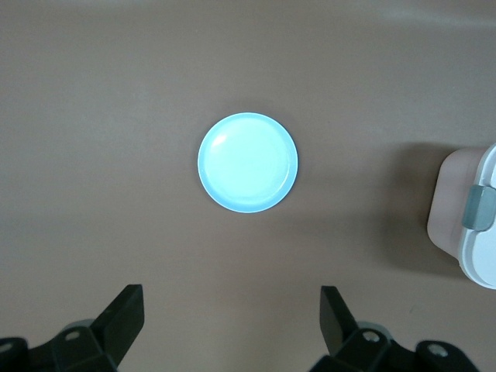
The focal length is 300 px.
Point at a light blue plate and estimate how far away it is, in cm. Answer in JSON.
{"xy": [249, 163], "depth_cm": 57.3}
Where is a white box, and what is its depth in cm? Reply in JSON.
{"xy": [477, 232], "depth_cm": 43.7}
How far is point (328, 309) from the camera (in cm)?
13.3
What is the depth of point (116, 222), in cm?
59.3
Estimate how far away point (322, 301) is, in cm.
14.9
